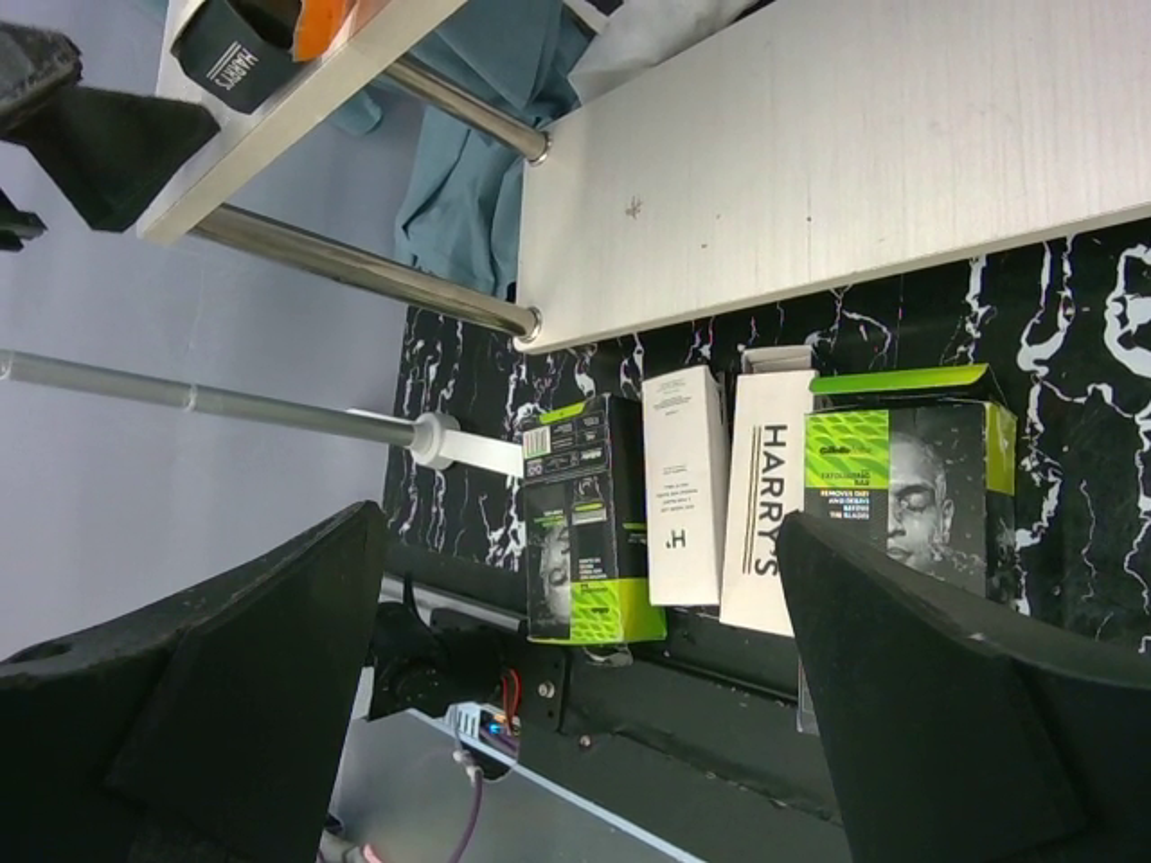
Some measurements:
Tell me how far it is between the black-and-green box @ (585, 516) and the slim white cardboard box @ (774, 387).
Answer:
170 millimetres
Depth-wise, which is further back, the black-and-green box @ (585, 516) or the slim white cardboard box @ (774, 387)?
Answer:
The black-and-green box
